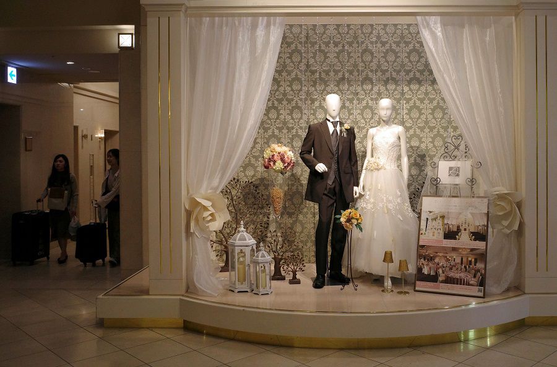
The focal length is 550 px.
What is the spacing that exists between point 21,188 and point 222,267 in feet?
13.9

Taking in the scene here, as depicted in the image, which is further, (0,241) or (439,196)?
(0,241)

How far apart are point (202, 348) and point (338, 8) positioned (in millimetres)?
3057

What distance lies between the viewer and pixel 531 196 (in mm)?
4766

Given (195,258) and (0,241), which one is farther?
(0,241)

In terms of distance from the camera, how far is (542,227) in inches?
188

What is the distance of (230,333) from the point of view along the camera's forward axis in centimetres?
445

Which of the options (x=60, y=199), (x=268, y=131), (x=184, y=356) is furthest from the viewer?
(x=60, y=199)

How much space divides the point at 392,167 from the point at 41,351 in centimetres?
343

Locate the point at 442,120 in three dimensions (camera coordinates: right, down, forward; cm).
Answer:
(179, -68, 598)

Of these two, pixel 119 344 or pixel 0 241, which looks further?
pixel 0 241

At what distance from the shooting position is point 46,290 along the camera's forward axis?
6.20 metres

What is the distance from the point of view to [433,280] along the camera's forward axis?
486 centimetres

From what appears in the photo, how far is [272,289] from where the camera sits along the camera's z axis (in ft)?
16.5

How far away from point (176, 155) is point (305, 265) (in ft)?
6.85

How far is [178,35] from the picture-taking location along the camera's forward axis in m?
4.69

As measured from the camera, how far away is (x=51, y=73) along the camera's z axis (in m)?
8.80

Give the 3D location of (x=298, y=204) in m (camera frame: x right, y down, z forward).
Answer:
(0.22, 0.24, 6.07)

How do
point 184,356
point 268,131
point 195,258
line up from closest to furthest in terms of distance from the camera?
point 184,356
point 195,258
point 268,131

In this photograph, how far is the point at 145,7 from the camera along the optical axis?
15.4 feet

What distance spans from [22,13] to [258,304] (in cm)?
472

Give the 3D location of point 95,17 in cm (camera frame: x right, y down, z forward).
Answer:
(-219, -199, 656)

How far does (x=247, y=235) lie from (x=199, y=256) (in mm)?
470
